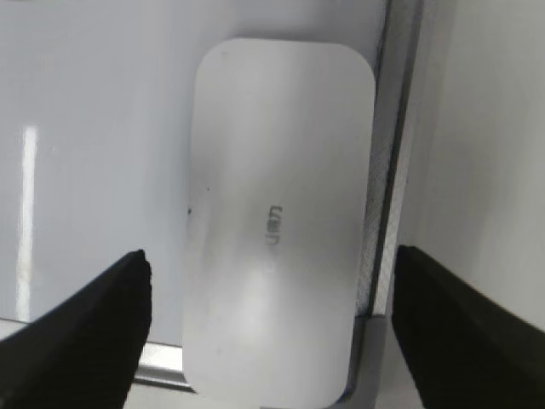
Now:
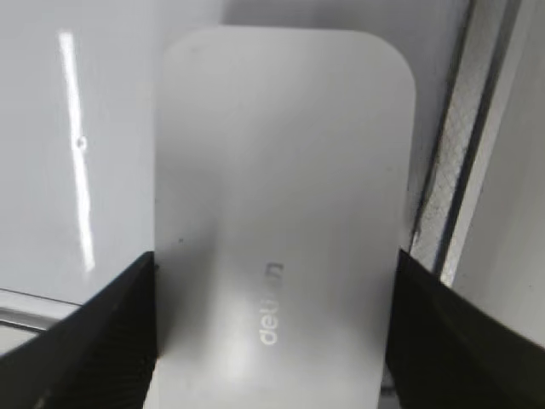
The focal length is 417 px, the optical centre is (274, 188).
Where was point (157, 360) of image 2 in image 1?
moved
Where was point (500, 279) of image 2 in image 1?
hidden
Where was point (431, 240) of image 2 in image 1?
[370, 232]
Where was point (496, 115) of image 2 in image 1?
[413, 121]
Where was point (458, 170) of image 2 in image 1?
[387, 167]
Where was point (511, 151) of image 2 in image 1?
[428, 153]
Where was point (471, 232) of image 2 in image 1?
[404, 227]
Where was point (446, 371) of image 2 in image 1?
on the gripper
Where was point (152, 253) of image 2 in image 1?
on the gripper
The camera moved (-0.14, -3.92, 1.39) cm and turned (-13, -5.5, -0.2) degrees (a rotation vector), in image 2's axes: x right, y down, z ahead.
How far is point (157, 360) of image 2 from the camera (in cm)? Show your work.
In image 1: it moved, so can't triangulate
Depth ~ 10.8 cm
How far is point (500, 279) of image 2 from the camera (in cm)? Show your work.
In image 1: hidden, so can't triangulate
Depth ~ 16.2 cm
